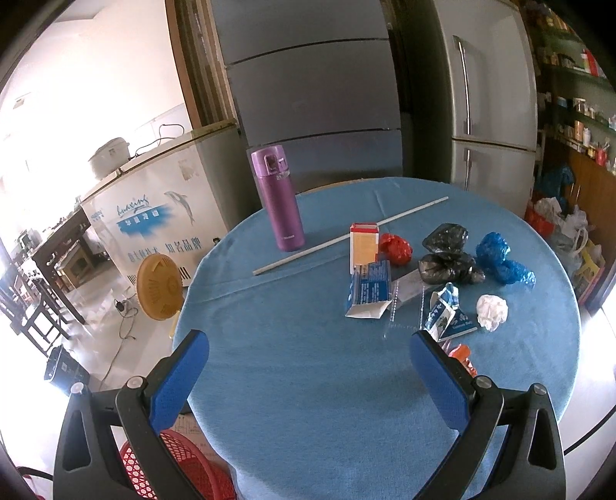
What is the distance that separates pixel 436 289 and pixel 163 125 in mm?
1736

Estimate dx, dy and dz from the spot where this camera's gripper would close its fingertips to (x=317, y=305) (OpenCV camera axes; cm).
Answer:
(1.7, 3.3, 24.9)

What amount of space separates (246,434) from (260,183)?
1.359 feet

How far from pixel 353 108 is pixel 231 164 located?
0.74 meters

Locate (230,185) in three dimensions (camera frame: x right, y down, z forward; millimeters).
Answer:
(-393, -401, 1118)

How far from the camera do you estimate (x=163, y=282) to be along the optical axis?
1.01m

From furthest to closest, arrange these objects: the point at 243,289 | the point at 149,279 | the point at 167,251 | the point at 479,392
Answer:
the point at 167,251 > the point at 149,279 > the point at 243,289 > the point at 479,392

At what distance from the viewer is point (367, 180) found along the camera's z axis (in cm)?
74.1

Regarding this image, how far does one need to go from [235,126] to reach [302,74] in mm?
754

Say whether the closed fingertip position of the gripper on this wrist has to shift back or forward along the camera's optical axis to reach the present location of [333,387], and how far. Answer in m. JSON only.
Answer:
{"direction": "forward", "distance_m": 0.137}

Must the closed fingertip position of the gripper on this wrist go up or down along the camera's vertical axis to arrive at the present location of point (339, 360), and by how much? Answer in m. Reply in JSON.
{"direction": "down", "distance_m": 0.096}

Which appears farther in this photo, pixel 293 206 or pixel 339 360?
pixel 293 206

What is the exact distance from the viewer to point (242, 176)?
1.27 meters

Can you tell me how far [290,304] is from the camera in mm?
391

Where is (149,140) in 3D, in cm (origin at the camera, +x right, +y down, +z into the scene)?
(-121.4, -94.3, 133.0)

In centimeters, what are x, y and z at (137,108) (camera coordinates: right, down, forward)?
(-129.7, -118.6, 115.2)

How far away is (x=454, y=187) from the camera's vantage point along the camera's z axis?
631 millimetres

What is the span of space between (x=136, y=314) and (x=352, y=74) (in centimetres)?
184.7

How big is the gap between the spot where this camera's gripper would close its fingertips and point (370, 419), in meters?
0.19

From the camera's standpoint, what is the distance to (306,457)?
20.0 centimetres

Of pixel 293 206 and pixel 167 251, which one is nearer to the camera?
pixel 293 206

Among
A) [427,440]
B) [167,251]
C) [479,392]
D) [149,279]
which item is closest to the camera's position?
[479,392]

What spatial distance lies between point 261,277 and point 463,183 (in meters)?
0.89

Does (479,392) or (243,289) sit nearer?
(479,392)

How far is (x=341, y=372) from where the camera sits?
0.28 metres

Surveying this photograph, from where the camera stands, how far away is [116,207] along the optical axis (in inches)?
39.53

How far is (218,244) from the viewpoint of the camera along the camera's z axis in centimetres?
58.9
